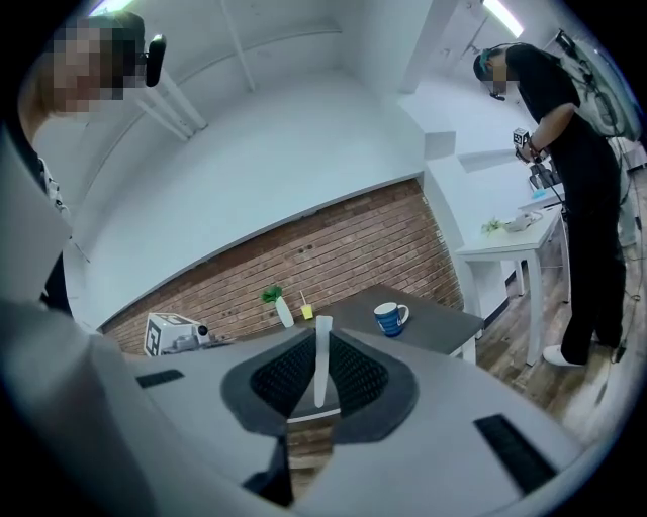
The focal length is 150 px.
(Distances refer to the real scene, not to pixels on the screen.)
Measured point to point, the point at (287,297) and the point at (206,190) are 1.08 meters apart.
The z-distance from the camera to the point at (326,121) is 1.04 meters.
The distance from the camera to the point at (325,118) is 1.04 meters.
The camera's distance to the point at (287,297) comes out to 1.09 meters.
